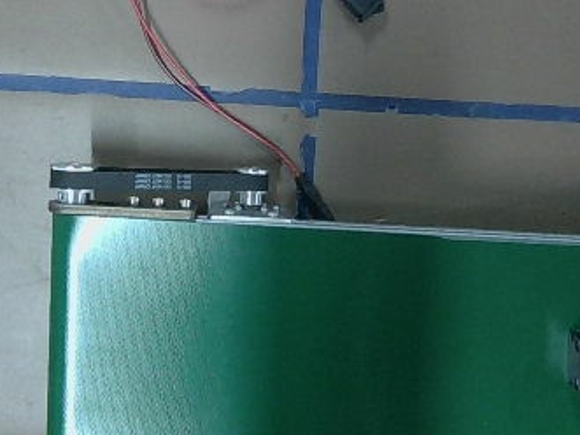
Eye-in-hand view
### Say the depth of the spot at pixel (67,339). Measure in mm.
448 millimetres

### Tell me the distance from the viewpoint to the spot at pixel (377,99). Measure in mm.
515 millimetres

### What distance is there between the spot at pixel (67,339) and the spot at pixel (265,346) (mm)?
110 millimetres

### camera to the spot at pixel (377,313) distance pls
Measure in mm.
458 millimetres

